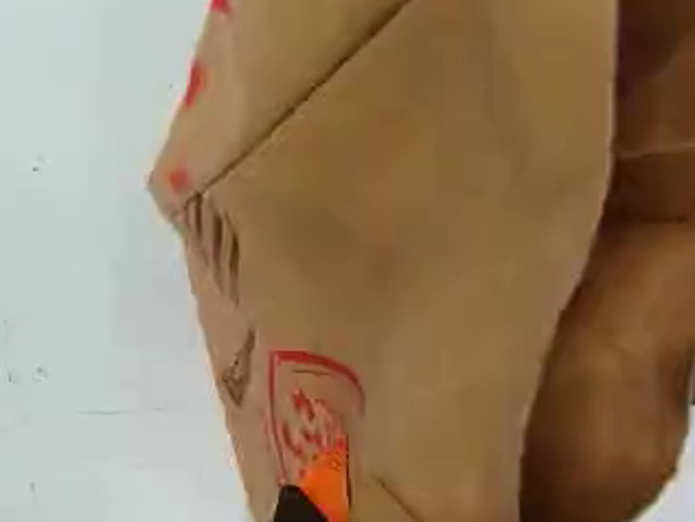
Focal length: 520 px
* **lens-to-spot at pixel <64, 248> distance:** 35.3 cm.
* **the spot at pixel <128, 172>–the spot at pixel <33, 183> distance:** 5.8 cm.
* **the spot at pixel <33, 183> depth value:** 35.1 cm.
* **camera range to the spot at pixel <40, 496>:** 35.2 cm.
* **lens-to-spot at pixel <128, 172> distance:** 36.1 cm.
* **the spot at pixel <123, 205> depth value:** 36.1 cm.
